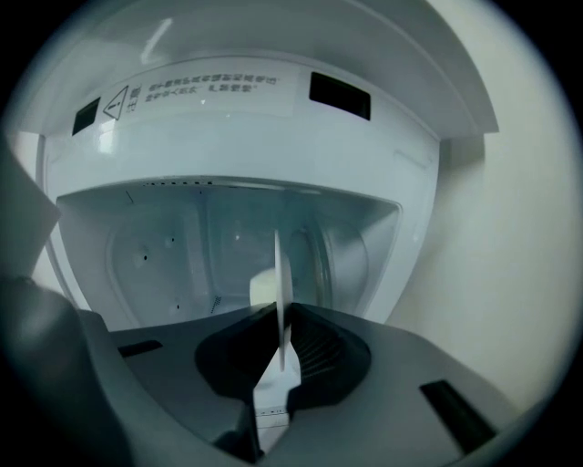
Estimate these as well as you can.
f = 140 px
can see the cavity wall: yes
proximity winner the spot at <190, 282> vs the spot at <222, 317>: the spot at <222, 317>
